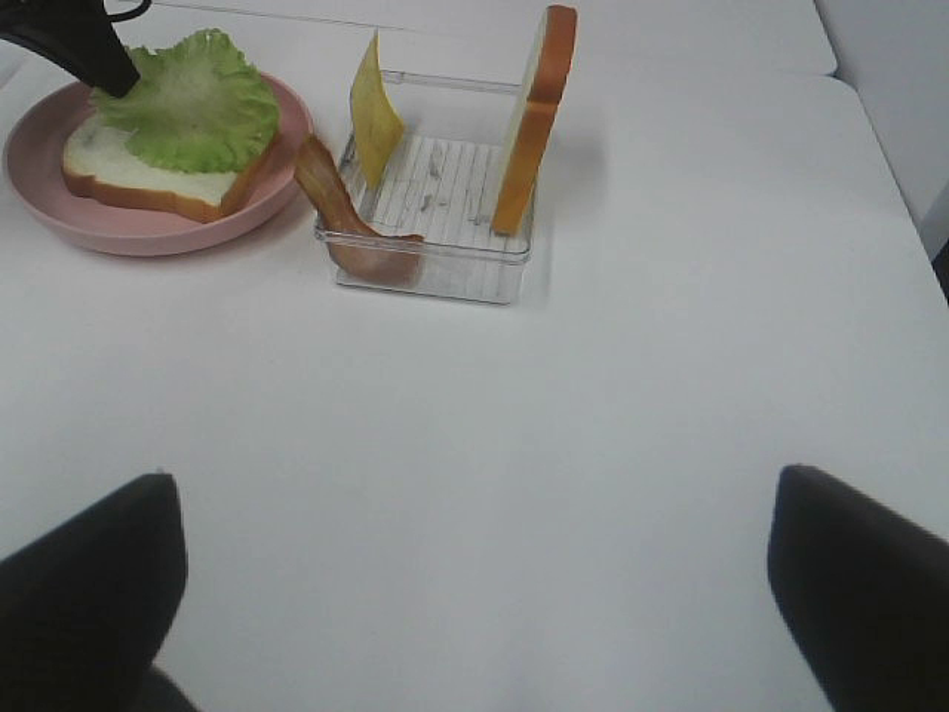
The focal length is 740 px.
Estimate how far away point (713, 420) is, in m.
0.428
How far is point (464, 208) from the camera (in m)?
0.537
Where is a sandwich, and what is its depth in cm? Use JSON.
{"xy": [180, 147], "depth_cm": 50.7}
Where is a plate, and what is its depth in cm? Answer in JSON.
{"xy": [94, 226], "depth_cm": 49.4}
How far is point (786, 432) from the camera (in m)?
0.425
